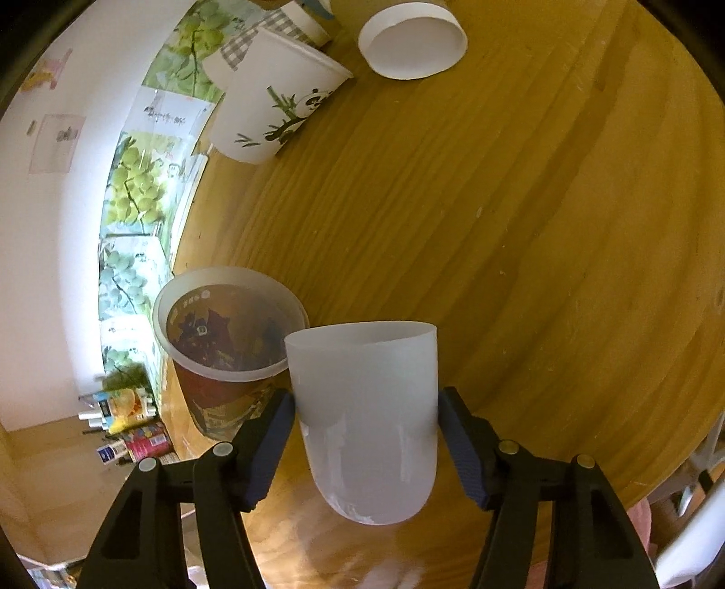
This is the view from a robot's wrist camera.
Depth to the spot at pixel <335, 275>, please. 6.1 inches.
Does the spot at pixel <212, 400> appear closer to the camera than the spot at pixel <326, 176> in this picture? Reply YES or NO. YES.
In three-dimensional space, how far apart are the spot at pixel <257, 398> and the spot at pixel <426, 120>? 7.0 inches.
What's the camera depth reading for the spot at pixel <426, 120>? 4.5 inches.
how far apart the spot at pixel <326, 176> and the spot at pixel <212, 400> 5.6 inches.
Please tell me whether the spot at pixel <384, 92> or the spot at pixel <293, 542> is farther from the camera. The spot at pixel <293, 542>.
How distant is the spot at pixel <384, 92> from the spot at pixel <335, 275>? 4.6 inches.
